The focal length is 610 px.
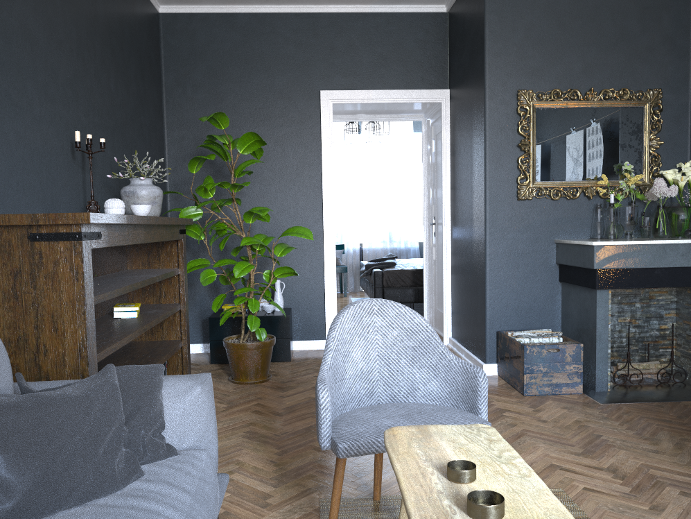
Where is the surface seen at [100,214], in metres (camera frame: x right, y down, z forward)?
(-0.91, -0.17, 2.30)

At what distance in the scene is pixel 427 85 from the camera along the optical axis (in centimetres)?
546

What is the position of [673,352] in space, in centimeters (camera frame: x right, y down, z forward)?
(219, 62, 410)

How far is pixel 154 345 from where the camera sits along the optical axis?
154 inches

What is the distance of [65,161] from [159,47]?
2.47 metres

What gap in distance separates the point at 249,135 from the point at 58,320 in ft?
7.46

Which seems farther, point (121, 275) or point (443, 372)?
point (121, 275)

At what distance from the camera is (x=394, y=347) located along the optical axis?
242 centimetres

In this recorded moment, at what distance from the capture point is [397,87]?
5444mm

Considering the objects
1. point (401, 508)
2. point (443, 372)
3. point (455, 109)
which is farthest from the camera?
point (455, 109)

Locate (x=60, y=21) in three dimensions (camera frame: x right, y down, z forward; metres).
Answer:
(-1.46, -1.21, 3.17)

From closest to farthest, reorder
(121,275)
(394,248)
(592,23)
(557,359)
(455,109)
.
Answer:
(121,275) → (557,359) → (592,23) → (455,109) → (394,248)

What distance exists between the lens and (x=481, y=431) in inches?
64.8

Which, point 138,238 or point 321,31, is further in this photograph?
point 321,31

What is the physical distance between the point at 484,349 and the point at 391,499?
2222 mm

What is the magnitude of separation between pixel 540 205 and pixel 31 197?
326 cm

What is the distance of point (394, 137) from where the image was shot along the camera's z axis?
999 cm

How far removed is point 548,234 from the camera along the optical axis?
14.5 ft

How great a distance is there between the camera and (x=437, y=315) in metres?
6.27

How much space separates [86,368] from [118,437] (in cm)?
70

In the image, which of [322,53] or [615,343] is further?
[322,53]

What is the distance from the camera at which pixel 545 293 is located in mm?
4457

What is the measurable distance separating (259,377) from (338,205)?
233 inches
